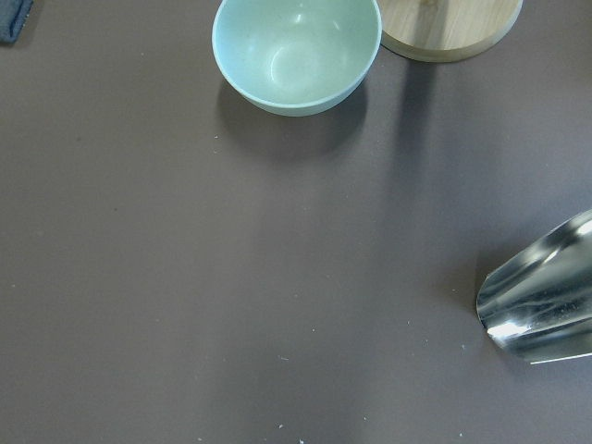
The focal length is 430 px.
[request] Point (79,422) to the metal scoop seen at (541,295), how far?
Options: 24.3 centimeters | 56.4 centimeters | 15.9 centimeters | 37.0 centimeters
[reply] 37.0 centimeters
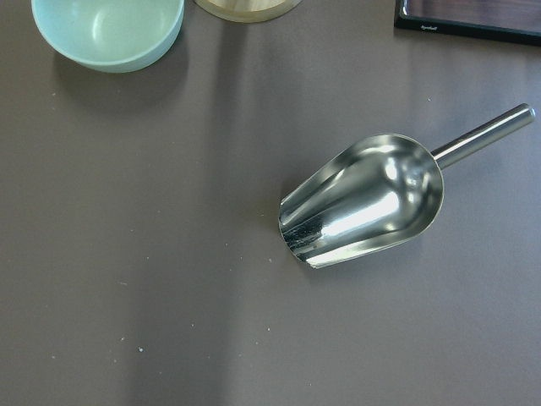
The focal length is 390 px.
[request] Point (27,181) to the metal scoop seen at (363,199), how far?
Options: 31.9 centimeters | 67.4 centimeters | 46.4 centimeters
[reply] 31.9 centimeters
